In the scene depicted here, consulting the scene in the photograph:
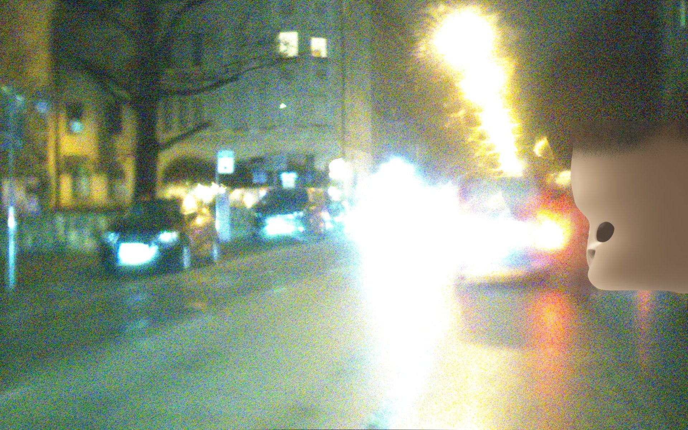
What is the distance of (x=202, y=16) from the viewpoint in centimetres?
6843

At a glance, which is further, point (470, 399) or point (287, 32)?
point (287, 32)

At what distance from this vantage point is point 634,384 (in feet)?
34.0

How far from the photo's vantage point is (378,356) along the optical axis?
12.0 meters

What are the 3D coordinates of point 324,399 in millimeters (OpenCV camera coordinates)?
(-130, 1446, 9471)

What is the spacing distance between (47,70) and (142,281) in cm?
1000

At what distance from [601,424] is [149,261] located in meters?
17.5

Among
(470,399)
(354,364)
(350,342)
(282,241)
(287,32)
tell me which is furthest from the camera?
(287,32)

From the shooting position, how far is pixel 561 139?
50.7 meters

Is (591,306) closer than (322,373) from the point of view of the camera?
No

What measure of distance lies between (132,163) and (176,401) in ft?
200

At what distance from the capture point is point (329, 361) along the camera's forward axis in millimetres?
11656

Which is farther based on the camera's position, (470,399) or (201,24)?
(201,24)

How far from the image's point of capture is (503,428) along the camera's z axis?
834cm

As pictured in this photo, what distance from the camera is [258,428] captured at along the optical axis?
8375mm

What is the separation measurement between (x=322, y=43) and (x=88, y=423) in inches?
2335

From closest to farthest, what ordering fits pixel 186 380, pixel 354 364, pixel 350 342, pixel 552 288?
1. pixel 186 380
2. pixel 354 364
3. pixel 350 342
4. pixel 552 288

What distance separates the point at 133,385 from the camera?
10142mm

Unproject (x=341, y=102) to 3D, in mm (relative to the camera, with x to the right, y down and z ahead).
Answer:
(-24, -5905, 67477)

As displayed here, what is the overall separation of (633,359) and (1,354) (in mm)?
6191

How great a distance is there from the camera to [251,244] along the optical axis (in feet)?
143

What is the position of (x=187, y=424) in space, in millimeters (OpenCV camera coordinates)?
(-1045, 1445, 8348)

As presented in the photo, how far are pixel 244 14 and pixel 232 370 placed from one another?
58.2 meters
